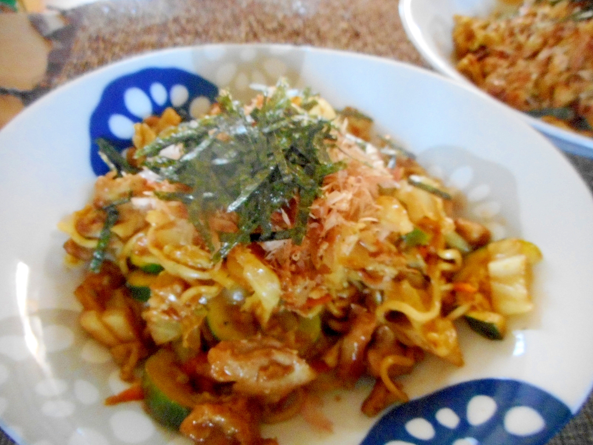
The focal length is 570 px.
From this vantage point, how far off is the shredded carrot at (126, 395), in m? Roughly 0.239m from the viewpoint.
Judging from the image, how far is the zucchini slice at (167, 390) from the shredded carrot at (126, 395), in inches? They're about 0.7in apart.
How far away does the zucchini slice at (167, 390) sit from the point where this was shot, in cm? The camera is 23.9cm from the zucchini slice at (167, 390).
